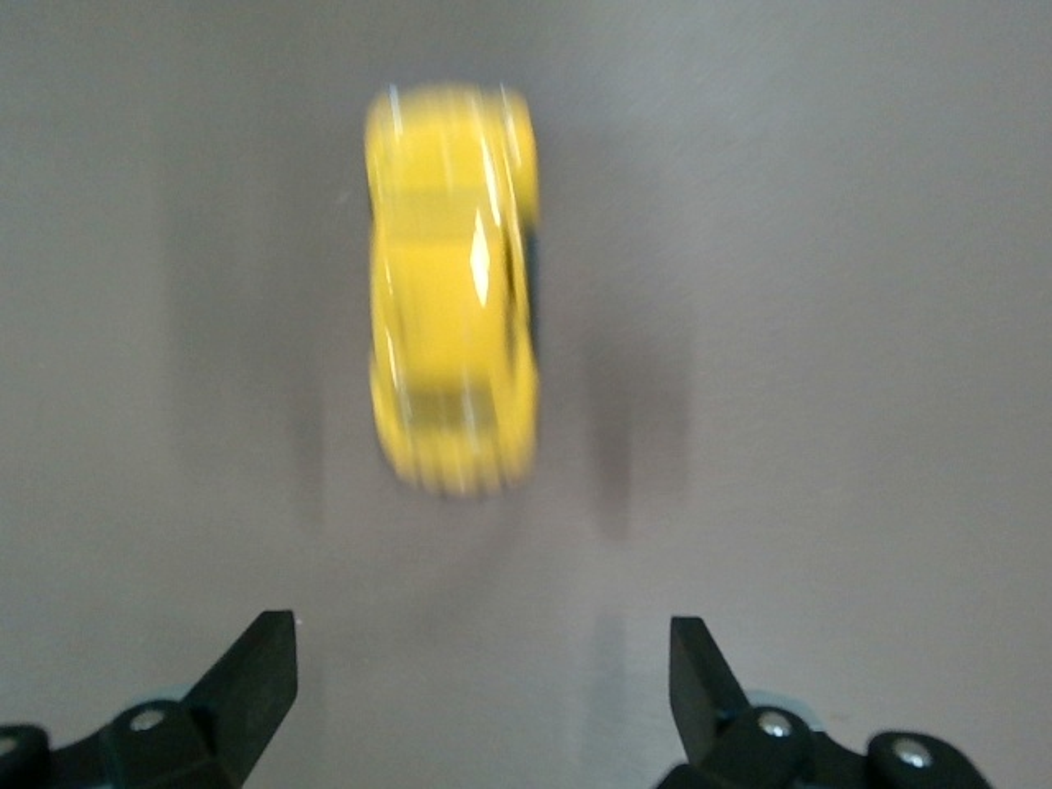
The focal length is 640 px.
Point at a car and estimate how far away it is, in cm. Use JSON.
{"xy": [454, 290], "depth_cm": 14.7}
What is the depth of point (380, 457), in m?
0.194
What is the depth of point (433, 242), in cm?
14.8
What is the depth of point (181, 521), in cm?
19.8
